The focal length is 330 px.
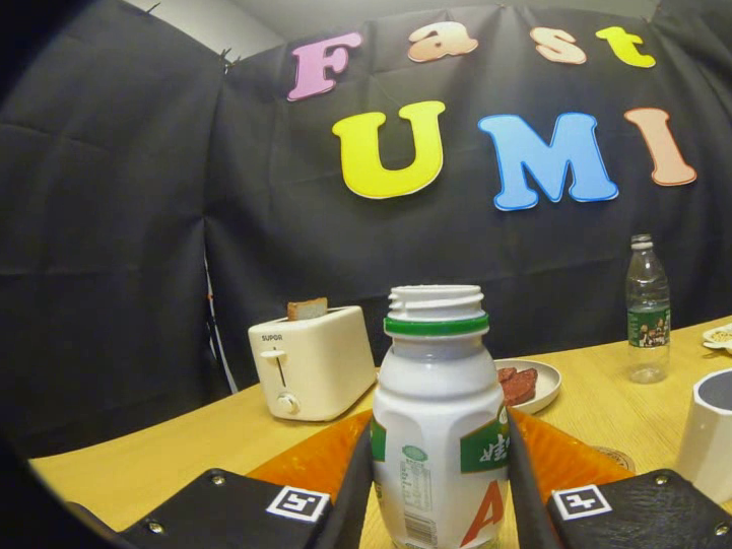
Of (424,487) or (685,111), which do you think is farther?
(685,111)

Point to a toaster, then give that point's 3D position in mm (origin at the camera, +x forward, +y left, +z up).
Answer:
[311, 365], at (420, 76, -134)

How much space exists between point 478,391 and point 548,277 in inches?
27.65

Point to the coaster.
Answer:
(618, 458)

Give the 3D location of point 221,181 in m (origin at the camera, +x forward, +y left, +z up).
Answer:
(0.927, 0.459, 0.320)

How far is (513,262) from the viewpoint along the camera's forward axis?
71.6 centimetres

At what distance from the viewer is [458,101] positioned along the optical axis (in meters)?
0.785

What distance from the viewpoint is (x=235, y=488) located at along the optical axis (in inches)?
2.71

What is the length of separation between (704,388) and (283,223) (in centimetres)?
91.7

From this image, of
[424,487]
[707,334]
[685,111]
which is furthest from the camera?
[685,111]

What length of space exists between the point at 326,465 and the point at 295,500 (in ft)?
0.093

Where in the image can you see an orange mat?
[305, 462]

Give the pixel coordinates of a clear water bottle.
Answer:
(648,310)

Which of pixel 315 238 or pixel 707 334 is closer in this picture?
pixel 707 334

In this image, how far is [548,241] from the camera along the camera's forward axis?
27.18 inches

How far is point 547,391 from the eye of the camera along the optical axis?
0.354m

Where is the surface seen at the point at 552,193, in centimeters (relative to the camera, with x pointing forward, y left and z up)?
(69.3, -44.0, 23.3)

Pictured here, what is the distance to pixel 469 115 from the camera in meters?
0.771

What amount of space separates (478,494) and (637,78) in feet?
3.981

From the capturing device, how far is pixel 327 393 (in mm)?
418

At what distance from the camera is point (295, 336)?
0.422m

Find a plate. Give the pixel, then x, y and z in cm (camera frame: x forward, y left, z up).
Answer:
[534,386], at (35.8, -20.5, -16.4)
